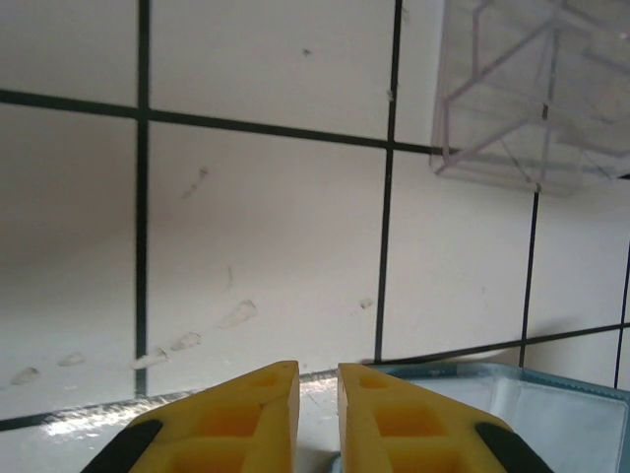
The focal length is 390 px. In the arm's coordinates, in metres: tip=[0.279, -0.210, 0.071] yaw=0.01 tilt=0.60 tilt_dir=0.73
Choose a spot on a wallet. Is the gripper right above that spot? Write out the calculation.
Wallet: pixel (533, 405)
Where the gripper would land: (243, 316)
Offset right in the picture ≈ 0.148 m
Offset up in the picture ≈ -0.061 m
Picture right, in the arm's axes = (cos(yaw), sin(yaw)) = (cos(0.01), sin(0.01)) = (1.000, 0.010)
Picture up, in the arm's axes = (-sin(yaw), cos(yaw)) = (-0.010, 1.000)
Move = offset right × picture right + offset up × picture up = 0.148 × (1.000, 0.010) + (-0.061) × (-0.010, 1.000) = (0.149, -0.060) m
Goal = tip + move = (0.279, -0.210) + (0.149, -0.060) = (0.428, -0.270) m
Length of the move = √(0.149² + (-0.060)²) = 0.161 m
Lined up (within 0.02 m)? 0.161 ≥ 0.02, so no
